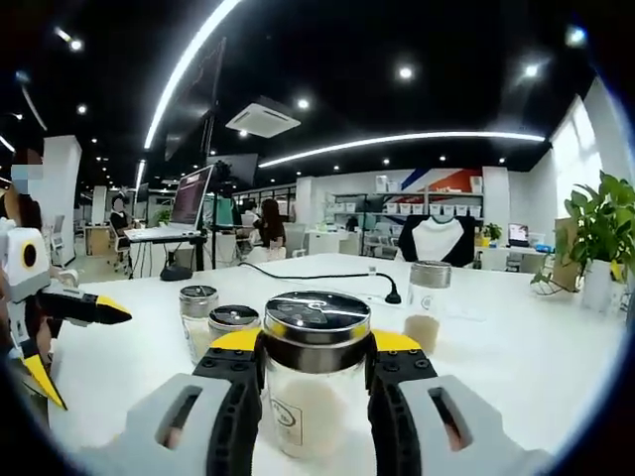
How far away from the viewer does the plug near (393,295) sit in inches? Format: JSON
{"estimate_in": 16.3}
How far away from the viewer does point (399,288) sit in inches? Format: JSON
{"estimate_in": 20.8}
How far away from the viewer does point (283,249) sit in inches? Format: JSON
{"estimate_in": 94.1}
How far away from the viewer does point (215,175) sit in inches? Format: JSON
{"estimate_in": 68.8}
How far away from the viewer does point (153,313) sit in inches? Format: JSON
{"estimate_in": 10.5}
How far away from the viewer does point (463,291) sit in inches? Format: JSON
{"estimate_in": 18.4}
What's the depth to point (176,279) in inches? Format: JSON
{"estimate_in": 18.1}
